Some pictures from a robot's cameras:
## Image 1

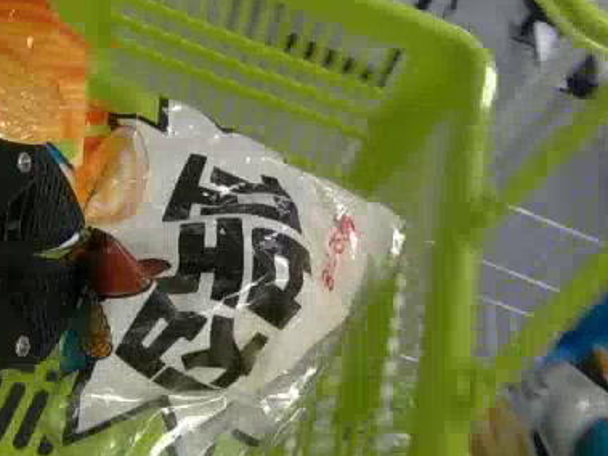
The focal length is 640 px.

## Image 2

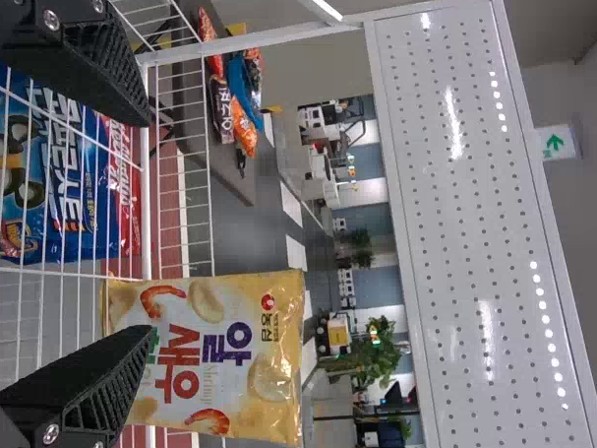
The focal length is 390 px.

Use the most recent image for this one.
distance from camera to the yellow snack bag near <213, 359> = 40.9 centimetres
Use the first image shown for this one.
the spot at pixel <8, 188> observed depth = 13.3 centimetres
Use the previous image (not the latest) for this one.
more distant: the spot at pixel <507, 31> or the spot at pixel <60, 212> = the spot at pixel <507, 31>
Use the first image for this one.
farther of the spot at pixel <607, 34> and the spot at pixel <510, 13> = the spot at pixel <510, 13>
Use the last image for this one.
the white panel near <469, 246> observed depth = 46.7 centimetres
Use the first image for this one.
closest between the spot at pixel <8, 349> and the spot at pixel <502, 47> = the spot at pixel <8, 349>
